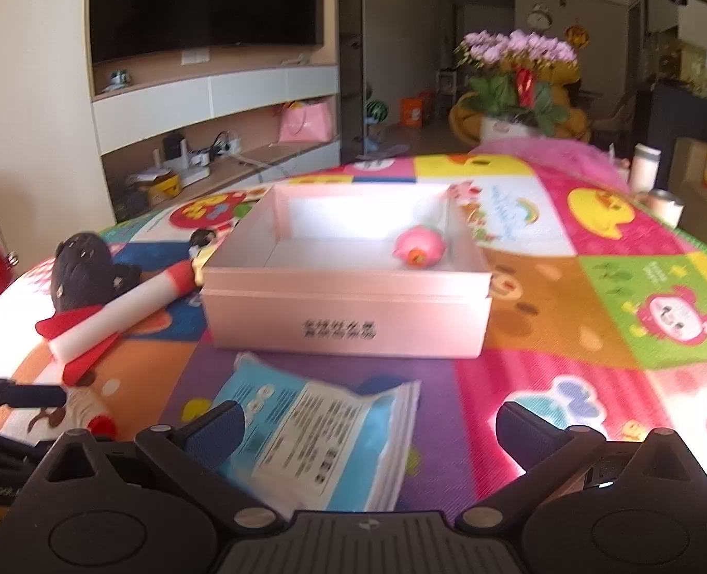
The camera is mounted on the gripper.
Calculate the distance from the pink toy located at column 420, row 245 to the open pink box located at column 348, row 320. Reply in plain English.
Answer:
The distance is about 13.4 centimeters.
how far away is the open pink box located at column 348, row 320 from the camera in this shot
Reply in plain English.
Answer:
Somewhere near 25.9 centimeters.
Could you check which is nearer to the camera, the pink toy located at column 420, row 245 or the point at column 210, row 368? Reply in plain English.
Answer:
The point at column 210, row 368, by the look of it.
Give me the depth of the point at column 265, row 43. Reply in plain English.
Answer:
That's 175.0 centimeters.
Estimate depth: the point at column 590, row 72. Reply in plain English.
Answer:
The depth is 398.1 centimeters.
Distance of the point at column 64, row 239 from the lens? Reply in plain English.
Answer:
The depth is 100.1 centimeters.
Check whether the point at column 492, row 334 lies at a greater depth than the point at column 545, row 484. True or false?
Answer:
True.
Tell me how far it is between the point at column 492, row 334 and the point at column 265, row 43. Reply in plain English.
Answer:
Estimated: 208.0 centimeters.
